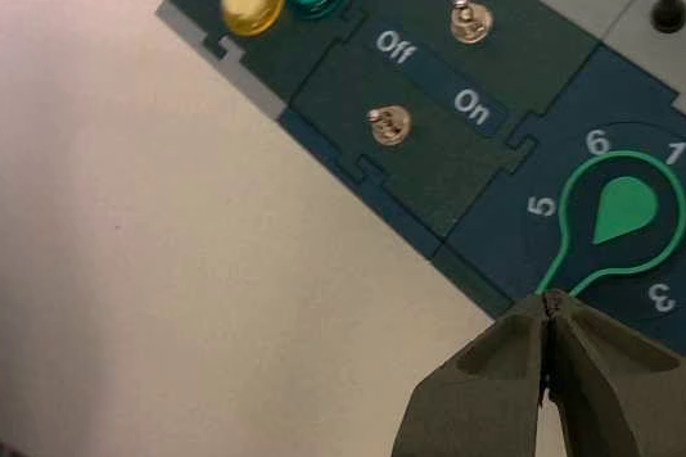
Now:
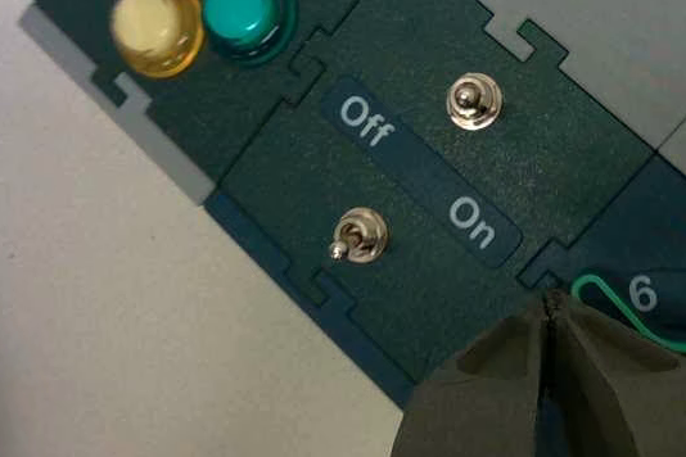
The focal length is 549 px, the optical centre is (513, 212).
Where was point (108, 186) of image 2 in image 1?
[196, 164]
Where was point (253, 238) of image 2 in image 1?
[313, 139]
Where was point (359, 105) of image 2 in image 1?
[390, 37]
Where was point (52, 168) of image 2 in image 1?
[153, 155]
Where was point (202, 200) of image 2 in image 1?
[277, 117]
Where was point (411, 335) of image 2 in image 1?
[428, 195]
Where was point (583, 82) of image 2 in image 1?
[547, 1]
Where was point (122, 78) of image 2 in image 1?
[225, 40]
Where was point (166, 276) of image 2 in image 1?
[237, 232]
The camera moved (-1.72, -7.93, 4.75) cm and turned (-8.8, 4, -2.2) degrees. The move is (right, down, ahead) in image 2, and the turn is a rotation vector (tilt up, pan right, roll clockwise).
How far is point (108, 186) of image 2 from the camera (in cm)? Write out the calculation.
Match in image 1: (196, 164)
Lens distortion: small
With the camera's turn undone = (196, 164) rotated by (8.8, -4, 2.2) degrees = (137, 59)
Parallax in y = 59 - 186 = -127 px
Pixels from centre = 59 - 212 = -153 px
Depth = (focal length × move down - pixels from centre × move ahead) / parallax = (549 × (-7.93) - (-153) × 4.75) / (-127) = (-4353.57 - (-726.75)) / (-127) = -3626.82 / (-127) = 28.6 cm
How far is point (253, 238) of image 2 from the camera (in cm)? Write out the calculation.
Match in image 1: (313, 139)
Lens distortion: small
With the camera's turn undone = (313, 139) rotated by (8.8, -4, 2.2) degrees = (265, 38)
Parallax in y = 38 - 238 = -200 px
Pixels from centre = 38 - 212 = -174 px
Depth = (focal length × move down - pixels from centre × move ahead) / parallax = (549 × (-7.93) - (-174) × 4.75) / (-200) = (-4353.57 - (-826.5)) / (-200) = -3527.07 / (-200) = 17.6 cm
